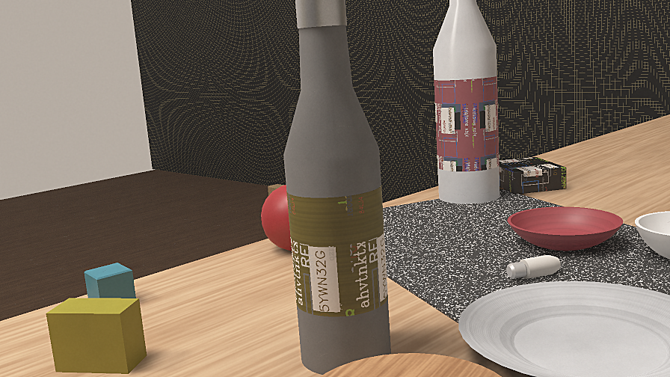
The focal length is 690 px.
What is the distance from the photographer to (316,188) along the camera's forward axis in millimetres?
408

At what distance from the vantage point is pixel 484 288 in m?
0.556

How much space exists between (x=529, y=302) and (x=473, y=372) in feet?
1.032

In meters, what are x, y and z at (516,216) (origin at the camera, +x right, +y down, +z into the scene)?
(0.180, 0.028, 0.683)

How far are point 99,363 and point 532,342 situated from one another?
0.934ft

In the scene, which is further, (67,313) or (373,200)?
(67,313)

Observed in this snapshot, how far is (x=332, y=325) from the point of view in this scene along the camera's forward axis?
424mm

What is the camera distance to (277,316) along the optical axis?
536 millimetres

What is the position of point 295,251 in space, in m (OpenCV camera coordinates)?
(-0.025, 0.040, 0.430)

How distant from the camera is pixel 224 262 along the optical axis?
26.91 inches

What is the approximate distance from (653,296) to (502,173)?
0.438 meters

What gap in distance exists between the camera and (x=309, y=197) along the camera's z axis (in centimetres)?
41.1

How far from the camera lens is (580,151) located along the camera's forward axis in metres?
1.149

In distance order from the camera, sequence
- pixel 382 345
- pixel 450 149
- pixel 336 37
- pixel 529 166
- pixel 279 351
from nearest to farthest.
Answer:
pixel 336 37, pixel 382 345, pixel 279 351, pixel 450 149, pixel 529 166

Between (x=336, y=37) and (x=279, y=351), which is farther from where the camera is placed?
(x=279, y=351)

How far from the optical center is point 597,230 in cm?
66.4

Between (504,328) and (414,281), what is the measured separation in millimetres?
133

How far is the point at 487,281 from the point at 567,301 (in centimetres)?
8.9

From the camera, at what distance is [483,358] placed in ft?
1.446

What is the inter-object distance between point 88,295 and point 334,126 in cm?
30.7

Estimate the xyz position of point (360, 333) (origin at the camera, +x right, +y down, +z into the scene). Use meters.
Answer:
(0.016, 0.090, 0.426)

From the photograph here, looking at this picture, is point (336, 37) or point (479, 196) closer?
point (336, 37)

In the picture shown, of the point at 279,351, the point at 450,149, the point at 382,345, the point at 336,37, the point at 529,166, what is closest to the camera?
the point at 336,37
